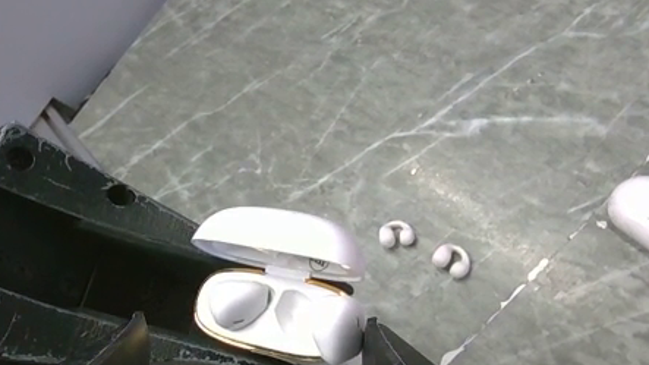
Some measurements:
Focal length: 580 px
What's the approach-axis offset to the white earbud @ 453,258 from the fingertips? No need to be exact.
8 inches
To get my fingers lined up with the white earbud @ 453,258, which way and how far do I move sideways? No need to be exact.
right by 5 inches
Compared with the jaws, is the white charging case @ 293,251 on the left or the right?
right
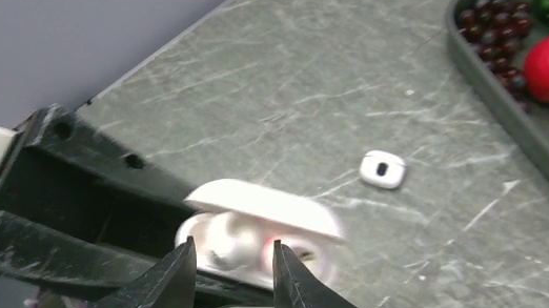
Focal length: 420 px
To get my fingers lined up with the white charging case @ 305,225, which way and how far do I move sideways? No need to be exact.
right by 1 inch
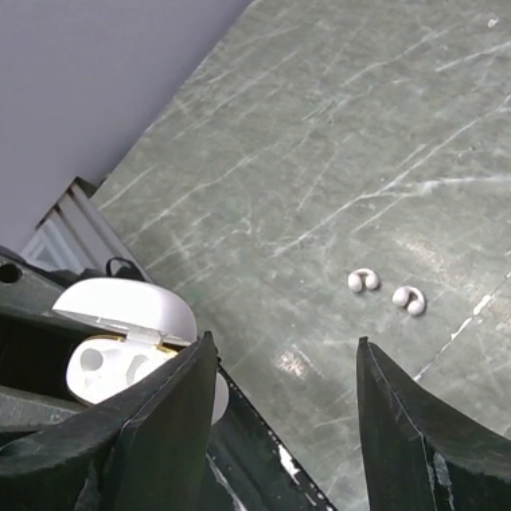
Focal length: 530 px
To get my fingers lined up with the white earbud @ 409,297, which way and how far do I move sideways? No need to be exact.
right by 4 inches
